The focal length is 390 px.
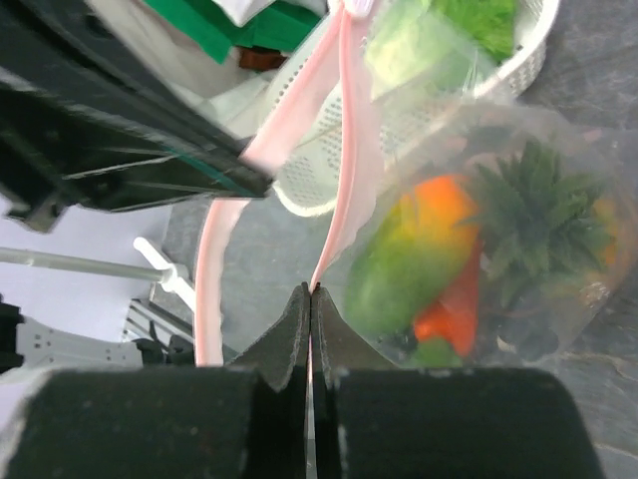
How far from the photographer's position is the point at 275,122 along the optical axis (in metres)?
0.152

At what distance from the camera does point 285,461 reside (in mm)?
56

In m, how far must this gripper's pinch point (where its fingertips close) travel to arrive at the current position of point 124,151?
0.093

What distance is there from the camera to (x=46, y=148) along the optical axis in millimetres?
143

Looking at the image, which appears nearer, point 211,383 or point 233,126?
point 211,383

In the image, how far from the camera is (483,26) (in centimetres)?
39.5

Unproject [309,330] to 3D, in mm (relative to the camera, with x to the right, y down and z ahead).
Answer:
(-2, 24, 102)

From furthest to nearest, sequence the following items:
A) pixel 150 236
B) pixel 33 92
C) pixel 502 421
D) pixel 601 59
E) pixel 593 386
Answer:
pixel 150 236
pixel 601 59
pixel 593 386
pixel 33 92
pixel 502 421

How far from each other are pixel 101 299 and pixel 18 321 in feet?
1.571

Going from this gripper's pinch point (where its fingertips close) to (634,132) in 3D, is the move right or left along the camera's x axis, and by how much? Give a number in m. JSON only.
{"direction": "right", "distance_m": 0.284}

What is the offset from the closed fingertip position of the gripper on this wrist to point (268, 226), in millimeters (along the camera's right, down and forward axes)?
(-77, -44, 487)

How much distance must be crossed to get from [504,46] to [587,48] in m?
0.075

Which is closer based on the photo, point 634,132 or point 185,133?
point 185,133

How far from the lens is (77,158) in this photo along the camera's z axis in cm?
15.4

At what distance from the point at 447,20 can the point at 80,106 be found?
383 millimetres

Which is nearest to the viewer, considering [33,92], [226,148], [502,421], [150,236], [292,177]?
[502,421]

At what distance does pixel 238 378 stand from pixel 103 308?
0.962 meters

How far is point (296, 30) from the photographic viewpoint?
51.0 centimetres

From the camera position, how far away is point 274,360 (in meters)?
0.080

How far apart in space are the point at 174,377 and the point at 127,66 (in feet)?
0.457

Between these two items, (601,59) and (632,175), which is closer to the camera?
(632,175)

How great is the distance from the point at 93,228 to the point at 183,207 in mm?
199

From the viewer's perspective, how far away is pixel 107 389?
3.3cm

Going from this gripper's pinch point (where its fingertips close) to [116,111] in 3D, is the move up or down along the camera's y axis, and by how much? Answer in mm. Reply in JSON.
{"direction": "up", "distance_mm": 65}

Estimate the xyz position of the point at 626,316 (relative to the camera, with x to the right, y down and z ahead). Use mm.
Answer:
(261, 65, 326)

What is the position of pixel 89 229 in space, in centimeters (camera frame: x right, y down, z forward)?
(-48.1, -2.4, 81.7)

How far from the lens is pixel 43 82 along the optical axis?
12.0 cm
